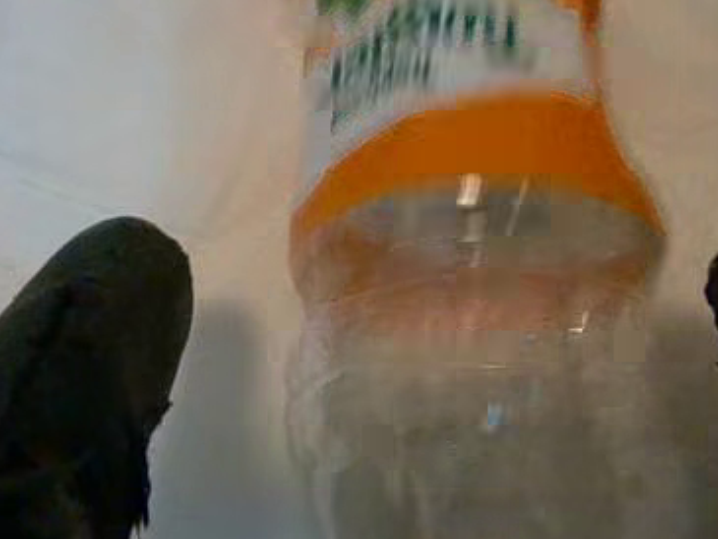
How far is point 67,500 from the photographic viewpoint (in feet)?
0.23

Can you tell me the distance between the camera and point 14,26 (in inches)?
6.50

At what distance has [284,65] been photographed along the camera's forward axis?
0.526ft

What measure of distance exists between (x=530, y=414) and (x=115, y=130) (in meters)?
0.10

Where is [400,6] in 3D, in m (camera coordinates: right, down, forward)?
(0.006, -0.038, 0.111)

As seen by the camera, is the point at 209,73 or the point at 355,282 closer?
the point at 355,282

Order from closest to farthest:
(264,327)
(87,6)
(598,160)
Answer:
1. (598,160)
2. (264,327)
3. (87,6)

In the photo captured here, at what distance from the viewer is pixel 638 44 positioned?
15.5 cm

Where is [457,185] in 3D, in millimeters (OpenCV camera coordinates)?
(13, -11, 100)

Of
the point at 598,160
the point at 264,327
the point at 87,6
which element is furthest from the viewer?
the point at 87,6

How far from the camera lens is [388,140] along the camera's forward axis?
10.5 centimetres

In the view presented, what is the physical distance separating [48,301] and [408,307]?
0.05 metres

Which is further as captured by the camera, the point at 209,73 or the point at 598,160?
the point at 209,73

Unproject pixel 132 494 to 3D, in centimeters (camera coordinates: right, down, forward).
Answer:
(-2.2, 2.1, 7.9)

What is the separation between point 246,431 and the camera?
13.4cm

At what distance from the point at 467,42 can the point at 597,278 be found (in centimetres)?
3.7

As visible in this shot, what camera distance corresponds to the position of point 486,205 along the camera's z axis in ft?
0.33

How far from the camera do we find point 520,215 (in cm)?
10.2

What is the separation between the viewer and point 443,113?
10.3 centimetres

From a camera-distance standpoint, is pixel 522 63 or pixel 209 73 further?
pixel 209 73

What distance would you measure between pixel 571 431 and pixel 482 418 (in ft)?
0.04

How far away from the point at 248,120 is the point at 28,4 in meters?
0.06

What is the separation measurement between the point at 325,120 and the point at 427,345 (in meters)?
0.04
